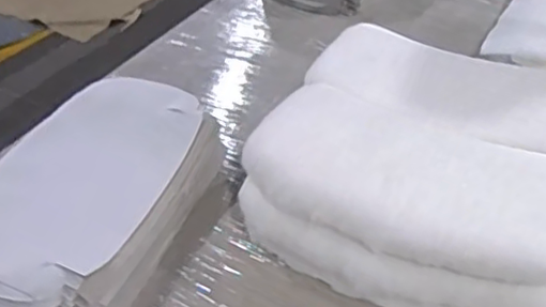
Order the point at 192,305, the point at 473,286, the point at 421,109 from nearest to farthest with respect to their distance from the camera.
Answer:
the point at 473,286 < the point at 192,305 < the point at 421,109

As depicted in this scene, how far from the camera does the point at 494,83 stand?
3.298 feet

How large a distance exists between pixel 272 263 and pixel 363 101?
0.922ft

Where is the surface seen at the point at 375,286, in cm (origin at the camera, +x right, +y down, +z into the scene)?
(13.4, 17.3, 86.3)

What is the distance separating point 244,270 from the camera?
94.0cm

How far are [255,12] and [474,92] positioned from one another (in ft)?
2.310

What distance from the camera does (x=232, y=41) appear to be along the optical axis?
1484mm

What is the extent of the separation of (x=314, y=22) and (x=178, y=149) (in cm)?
61.4

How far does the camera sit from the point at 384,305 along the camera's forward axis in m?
0.883

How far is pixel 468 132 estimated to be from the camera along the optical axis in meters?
0.938

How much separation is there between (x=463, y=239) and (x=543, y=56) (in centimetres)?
62.2

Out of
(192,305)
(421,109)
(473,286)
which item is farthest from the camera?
(421,109)

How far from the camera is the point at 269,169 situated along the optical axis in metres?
0.880

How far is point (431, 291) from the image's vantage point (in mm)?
835

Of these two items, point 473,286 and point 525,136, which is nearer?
point 473,286

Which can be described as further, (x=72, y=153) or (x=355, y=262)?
(x=72, y=153)

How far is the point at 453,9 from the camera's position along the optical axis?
160.2 cm

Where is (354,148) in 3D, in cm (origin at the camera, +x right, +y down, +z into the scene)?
(11.2, -0.7, 90.6)

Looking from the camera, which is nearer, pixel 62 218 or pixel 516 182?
pixel 516 182

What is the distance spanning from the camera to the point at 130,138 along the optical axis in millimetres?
1032

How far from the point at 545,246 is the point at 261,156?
36.9 centimetres

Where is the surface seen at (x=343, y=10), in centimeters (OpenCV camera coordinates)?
(16.1, -32.7, 153.4)

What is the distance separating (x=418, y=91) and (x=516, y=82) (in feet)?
0.472
